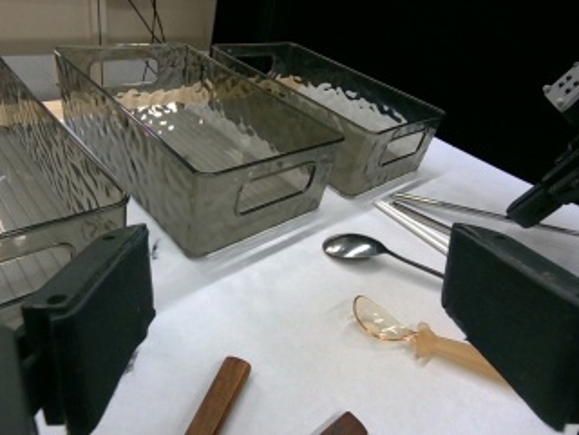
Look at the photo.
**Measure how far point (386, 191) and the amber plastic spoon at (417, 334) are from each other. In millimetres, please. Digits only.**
202

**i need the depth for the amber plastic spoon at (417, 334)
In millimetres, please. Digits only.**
272

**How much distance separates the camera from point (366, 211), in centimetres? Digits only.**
40.2

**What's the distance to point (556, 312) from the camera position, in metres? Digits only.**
0.070

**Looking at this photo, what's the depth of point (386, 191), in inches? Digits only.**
17.4

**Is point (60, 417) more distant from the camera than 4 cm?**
yes

